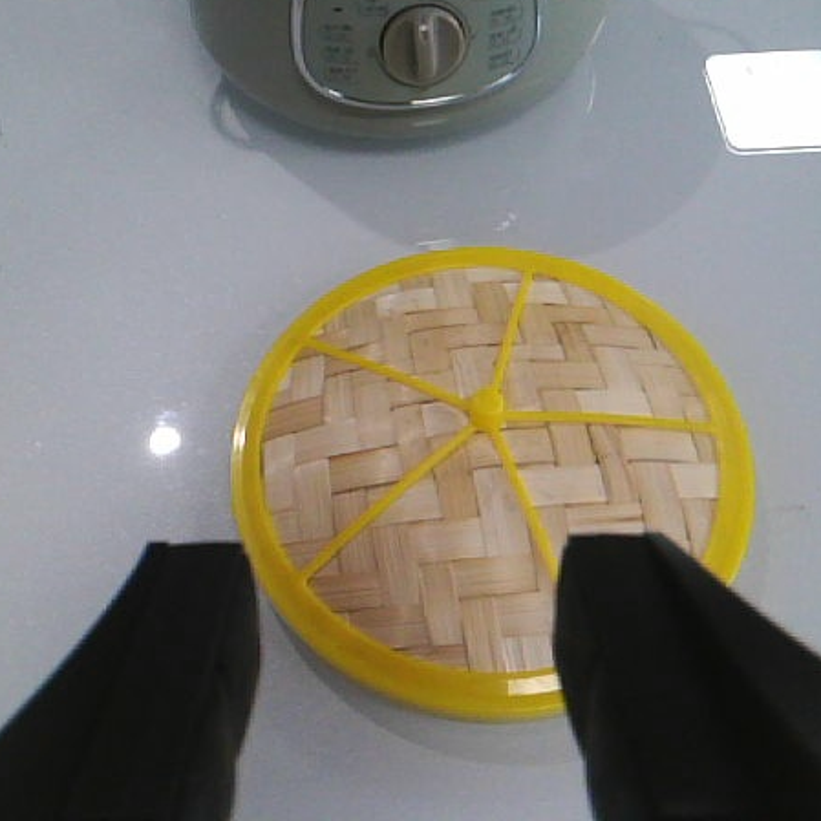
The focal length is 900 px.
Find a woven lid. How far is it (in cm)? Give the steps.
Location: (472, 408)
Edges: (289, 621), (675, 322)
Apparent size = sqrt((675 - 289)^2 + (621 - 322)^2) = 488 px
Real size ≈ 22.1 cm
Depth = focal length * real size / apparent size = 900 * 22.1 / 488 = 40.8 cm
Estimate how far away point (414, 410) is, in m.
0.383
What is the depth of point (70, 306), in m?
0.467
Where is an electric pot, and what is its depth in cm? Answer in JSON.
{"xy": [372, 39], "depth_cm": 43.2}
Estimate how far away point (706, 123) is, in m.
0.523
